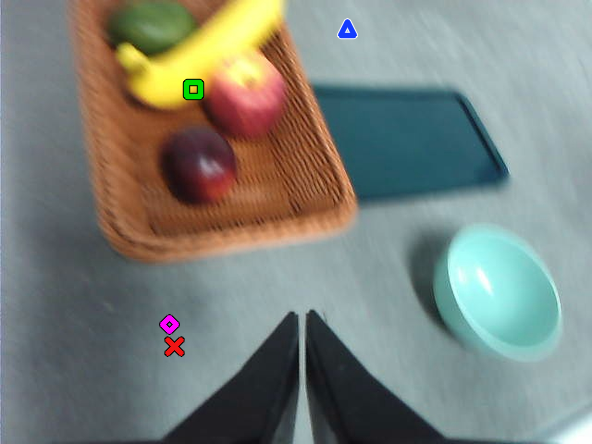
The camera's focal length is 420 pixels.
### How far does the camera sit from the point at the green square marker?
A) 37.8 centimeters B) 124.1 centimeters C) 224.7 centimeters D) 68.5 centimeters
A

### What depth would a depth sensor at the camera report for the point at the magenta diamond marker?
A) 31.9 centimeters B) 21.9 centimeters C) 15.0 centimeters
A

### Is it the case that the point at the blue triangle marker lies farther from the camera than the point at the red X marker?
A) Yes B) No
A

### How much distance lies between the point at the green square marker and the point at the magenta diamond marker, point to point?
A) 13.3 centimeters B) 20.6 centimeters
B

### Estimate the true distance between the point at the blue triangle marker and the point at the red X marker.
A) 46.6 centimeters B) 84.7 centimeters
A

